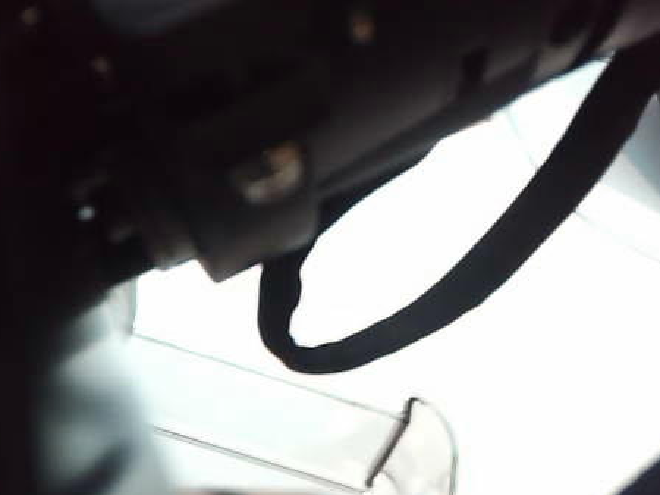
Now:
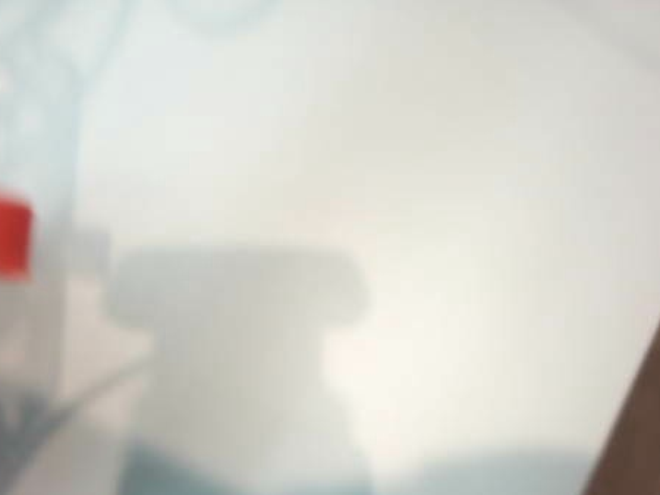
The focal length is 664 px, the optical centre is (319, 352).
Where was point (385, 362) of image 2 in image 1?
out of view
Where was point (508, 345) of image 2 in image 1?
out of view
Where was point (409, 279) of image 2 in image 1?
out of view
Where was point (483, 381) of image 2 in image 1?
out of view
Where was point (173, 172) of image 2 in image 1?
out of view
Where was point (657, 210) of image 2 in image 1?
out of view
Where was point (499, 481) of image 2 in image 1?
out of view
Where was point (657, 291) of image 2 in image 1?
out of view
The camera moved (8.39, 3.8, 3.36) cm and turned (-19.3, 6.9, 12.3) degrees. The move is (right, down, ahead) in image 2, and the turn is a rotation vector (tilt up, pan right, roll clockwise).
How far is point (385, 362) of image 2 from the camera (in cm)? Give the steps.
Same point in image 1: out of view, so can't triangulate
Depth by eye ≈ 22.0 cm
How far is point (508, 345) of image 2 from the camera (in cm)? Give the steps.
Same point in image 1: out of view, so can't triangulate
Depth by eye ≈ 23.0 cm
